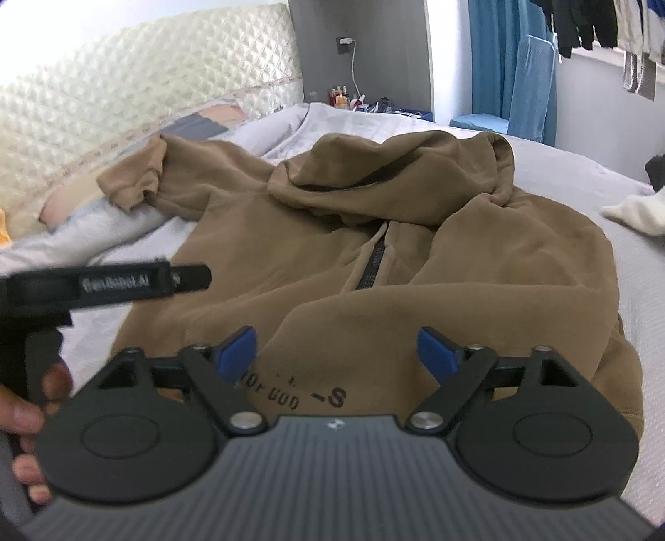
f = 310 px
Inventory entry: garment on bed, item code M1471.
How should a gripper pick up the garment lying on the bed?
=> Pinch a raised fold of the fabric and lift it slowly, taking care not to grab the bedding underneath.
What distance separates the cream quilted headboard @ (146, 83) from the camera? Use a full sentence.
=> The distance between the lens and the cream quilted headboard @ (146, 83) is 29.2 inches.
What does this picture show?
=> A brown garment lies spread out on a bed with white bedding, seen from behind a black gripper with two jaws.
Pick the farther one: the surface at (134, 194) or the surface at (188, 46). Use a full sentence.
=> Between the surface at (134, 194) and the surface at (188, 46), the one lying at greater depth is the surface at (188, 46).
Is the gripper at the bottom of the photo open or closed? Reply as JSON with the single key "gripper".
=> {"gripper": "open"}
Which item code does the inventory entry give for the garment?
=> The item code is M1471.
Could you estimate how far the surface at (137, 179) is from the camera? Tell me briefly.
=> The camera depth at the surface at (137, 179) is 19.8 inches.
